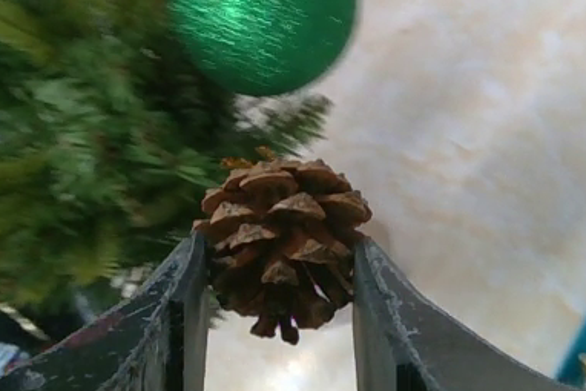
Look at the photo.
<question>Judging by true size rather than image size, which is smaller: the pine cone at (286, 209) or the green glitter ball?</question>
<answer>pine cone</answer>
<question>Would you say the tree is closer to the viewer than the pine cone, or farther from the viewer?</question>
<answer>farther</answer>
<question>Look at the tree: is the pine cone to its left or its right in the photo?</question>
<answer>right</answer>
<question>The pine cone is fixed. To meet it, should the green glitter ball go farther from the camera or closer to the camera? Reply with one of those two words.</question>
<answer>closer</answer>
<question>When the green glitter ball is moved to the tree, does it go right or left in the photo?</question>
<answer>left</answer>
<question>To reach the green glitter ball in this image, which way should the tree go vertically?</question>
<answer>up</answer>
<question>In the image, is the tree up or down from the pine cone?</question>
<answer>up</answer>
